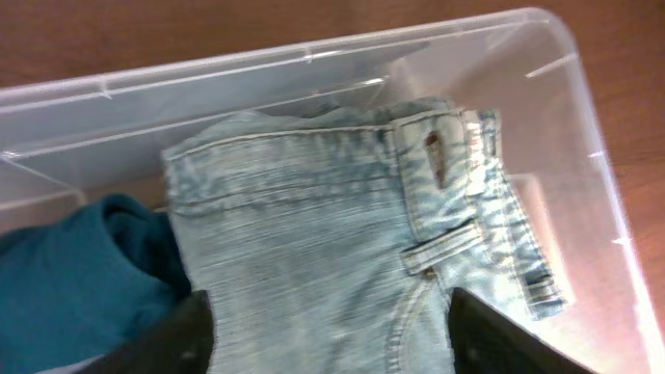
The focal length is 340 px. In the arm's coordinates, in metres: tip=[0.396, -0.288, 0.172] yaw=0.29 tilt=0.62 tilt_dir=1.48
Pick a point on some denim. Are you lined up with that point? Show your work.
Denim: pixel (334, 237)
Going straight down, the gripper lands at: (292, 273)
Gap right in the picture ≈ 0.021 m
Gap up in the picture ≈ 0.018 m
Picture right, in the arm's axes = (cos(yaw), sin(yaw)) = (cos(0.29), sin(0.29)) = (0.958, 0.286)
Picture up, in the arm's axes = (-sin(yaw), cos(yaw)) = (-0.286, 0.958)
Move = gap right × picture right + gap up × picture up = 0.021 × (0.958, 0.286) + 0.018 × (-0.286, 0.958) = (0.015, 0.023) m
New position = tip + move = (0.396, -0.288) + (0.015, 0.023) = (0.411, -0.265) m
Distance to move = √(0.015² + 0.023²) = 0.027 m
Lined up (within 0.02 m)? 0.027 ≥ 0.02, so no
